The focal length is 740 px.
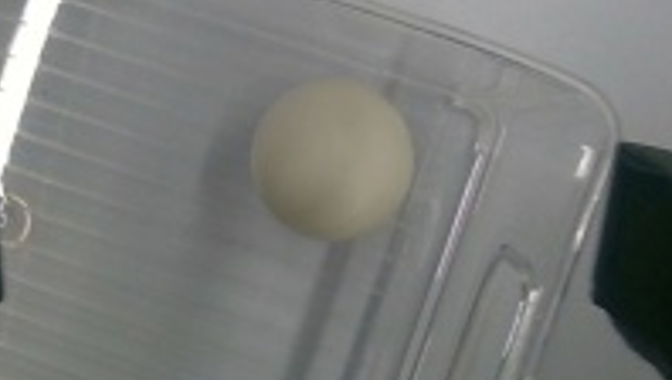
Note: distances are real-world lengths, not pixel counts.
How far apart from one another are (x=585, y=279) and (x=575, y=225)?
16 millimetres

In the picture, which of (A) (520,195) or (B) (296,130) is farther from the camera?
(A) (520,195)

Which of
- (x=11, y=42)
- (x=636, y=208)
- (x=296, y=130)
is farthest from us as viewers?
(x=11, y=42)

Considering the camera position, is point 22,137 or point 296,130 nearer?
point 296,130

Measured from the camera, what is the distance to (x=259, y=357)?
8.86 inches

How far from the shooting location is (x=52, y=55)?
0.207m

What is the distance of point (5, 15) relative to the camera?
0.205 metres

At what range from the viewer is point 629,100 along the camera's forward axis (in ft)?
0.726

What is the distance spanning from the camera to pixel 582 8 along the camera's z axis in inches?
8.52

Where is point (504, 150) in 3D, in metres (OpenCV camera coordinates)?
(0.047, -0.012, 0.221)

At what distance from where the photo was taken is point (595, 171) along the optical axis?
22.4cm

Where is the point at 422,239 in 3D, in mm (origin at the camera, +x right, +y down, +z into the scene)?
(24, 14, 223)

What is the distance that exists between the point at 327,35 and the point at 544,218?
0.083m

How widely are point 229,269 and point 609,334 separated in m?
0.113

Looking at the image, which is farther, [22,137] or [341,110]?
[22,137]

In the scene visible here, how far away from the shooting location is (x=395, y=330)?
8.90 inches

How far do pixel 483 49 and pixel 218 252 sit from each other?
0.317ft

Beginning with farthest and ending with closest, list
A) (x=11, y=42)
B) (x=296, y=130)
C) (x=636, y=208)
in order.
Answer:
(x=11, y=42) > (x=296, y=130) > (x=636, y=208)

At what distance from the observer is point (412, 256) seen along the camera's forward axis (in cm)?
22.3

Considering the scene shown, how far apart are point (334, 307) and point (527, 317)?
5.7 cm

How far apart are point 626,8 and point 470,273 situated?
87mm

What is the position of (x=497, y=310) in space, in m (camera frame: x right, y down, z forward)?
(0.046, 0.035, 0.229)

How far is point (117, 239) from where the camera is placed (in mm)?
217
